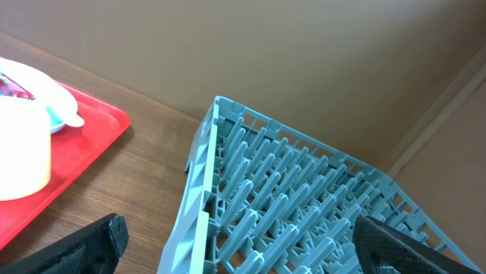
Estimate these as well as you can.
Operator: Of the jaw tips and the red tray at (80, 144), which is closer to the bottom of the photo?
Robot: the jaw tips
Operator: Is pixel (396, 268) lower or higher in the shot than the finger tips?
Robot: lower
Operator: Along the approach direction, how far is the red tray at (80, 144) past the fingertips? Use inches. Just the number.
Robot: 10
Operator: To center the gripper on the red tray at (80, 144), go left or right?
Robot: left
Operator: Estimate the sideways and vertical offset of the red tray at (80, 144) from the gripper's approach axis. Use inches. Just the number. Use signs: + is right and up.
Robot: [-9, -3]
